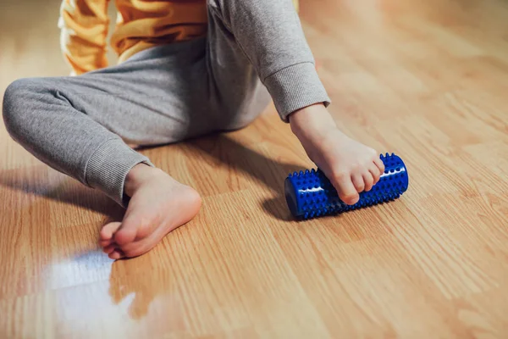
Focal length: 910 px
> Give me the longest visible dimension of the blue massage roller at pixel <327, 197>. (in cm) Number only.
15.0
